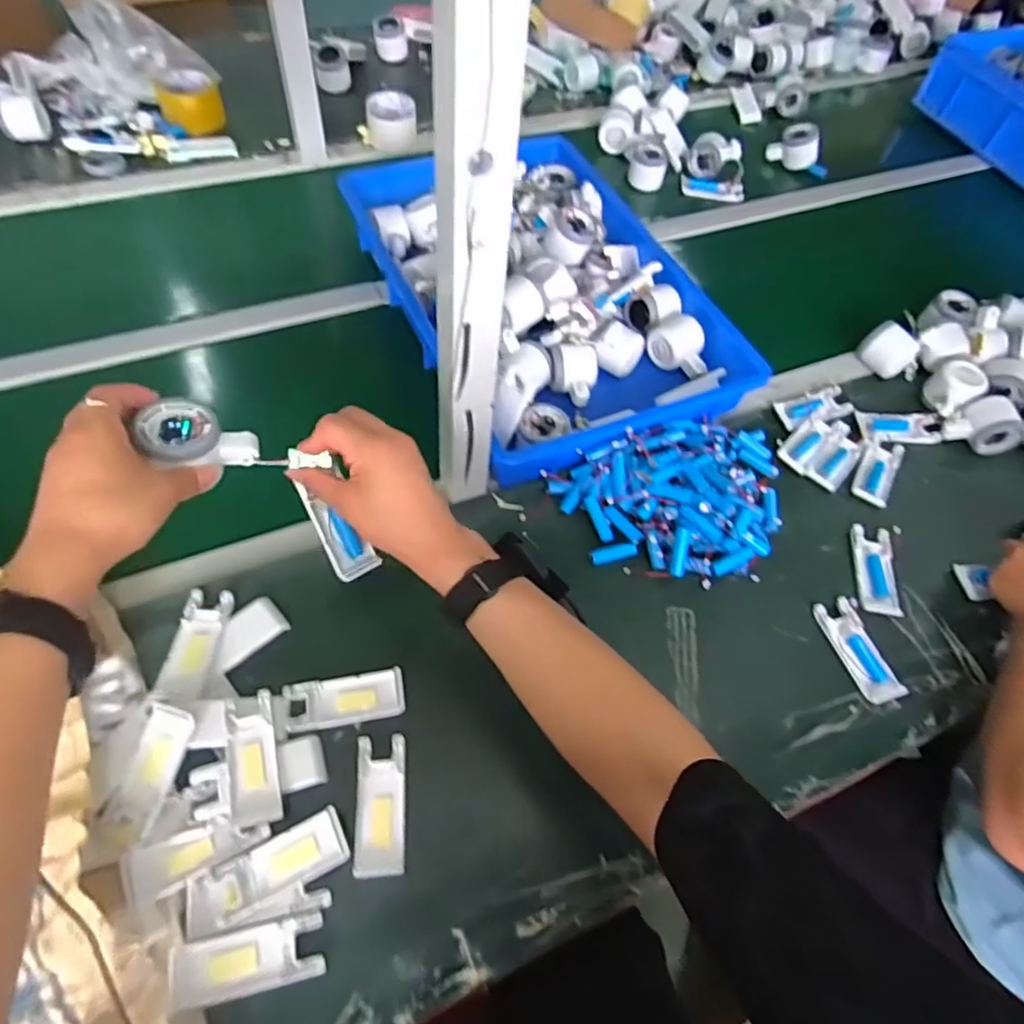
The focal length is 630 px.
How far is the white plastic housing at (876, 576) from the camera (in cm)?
67.2
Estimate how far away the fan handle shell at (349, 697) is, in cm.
57.0
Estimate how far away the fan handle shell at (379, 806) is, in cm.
52.5
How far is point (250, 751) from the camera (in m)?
0.514
